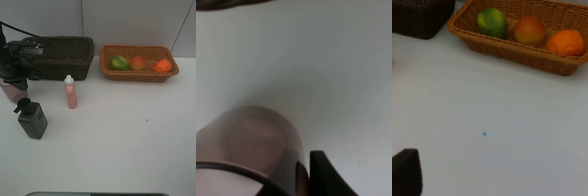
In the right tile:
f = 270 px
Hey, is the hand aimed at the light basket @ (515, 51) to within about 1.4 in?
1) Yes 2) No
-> 2) No
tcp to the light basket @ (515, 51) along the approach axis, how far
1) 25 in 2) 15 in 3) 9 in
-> 2) 15 in
